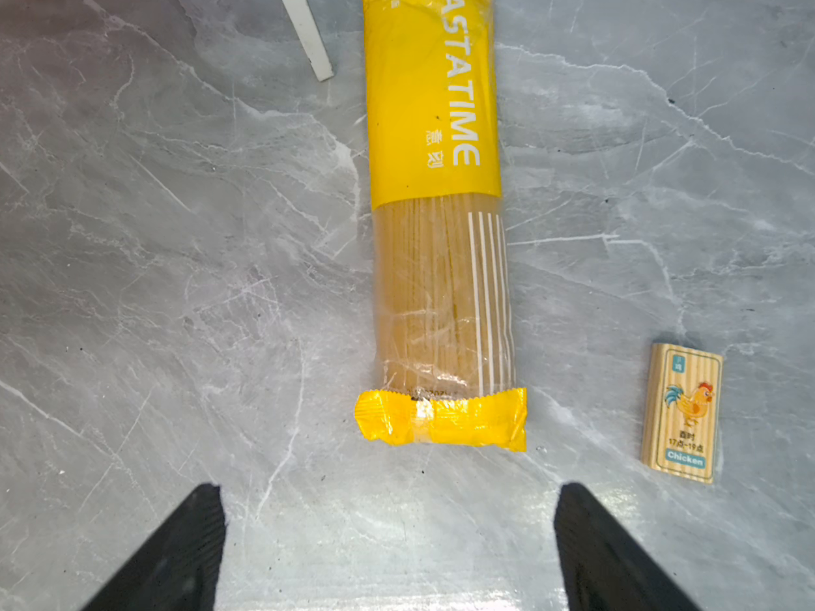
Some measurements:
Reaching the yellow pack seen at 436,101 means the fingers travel 1 inch right, 2 inches up and 8 inches forward.
